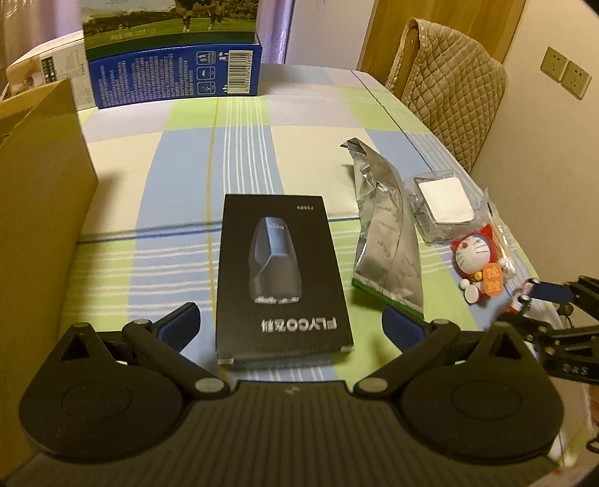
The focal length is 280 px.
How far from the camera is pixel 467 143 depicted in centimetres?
72.6

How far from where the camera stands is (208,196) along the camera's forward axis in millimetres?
263

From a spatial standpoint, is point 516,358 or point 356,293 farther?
point 356,293

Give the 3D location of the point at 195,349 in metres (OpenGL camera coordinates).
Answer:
(-0.066, -0.078, -0.174)

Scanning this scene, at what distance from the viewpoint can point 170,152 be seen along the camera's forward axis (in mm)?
297

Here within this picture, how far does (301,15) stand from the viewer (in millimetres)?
910

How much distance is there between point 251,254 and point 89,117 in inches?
15.55

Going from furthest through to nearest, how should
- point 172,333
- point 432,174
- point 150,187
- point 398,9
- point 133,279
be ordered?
point 398,9
point 432,174
point 150,187
point 133,279
point 172,333

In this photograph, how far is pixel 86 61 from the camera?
0.279 m

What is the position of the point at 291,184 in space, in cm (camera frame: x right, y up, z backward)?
(-0.1, 5.5, -29.0)

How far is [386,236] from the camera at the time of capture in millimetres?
204

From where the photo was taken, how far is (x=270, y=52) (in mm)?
1174

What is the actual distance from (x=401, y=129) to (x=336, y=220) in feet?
0.863

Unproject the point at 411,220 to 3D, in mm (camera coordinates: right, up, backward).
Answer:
(111, 15, -243)

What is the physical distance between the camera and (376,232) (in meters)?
0.200

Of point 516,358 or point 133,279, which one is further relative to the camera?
point 133,279

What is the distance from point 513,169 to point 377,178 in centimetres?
76.7

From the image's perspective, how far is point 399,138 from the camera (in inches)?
15.53

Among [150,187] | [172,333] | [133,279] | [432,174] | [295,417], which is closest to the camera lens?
[295,417]

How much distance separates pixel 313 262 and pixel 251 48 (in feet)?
1.127

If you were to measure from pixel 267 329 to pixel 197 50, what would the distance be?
0.390m

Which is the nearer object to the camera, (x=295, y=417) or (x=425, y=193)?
(x=295, y=417)

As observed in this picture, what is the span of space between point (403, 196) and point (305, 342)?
0.553ft
